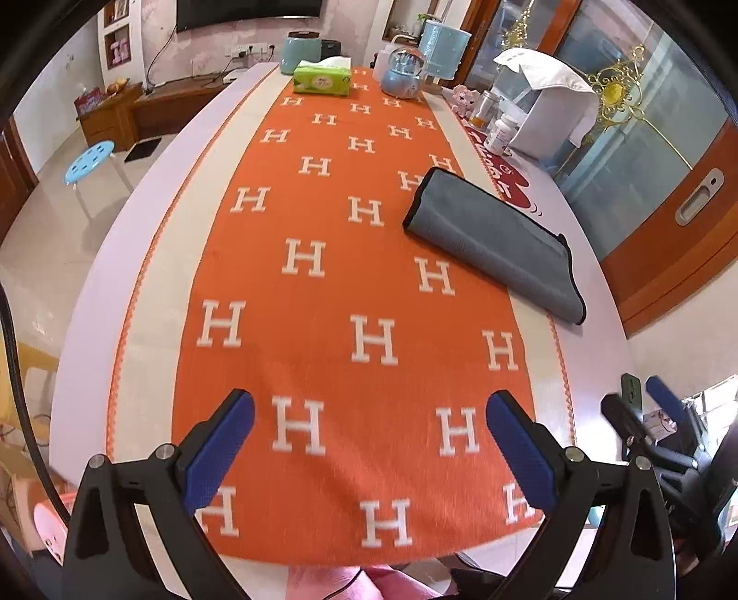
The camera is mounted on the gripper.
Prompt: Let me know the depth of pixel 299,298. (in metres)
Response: 0.277

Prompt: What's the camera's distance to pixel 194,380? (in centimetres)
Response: 21.8

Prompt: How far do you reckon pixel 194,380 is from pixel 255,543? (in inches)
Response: 6.1

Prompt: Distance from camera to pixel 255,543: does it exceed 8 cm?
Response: yes

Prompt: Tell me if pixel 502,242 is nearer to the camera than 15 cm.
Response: no

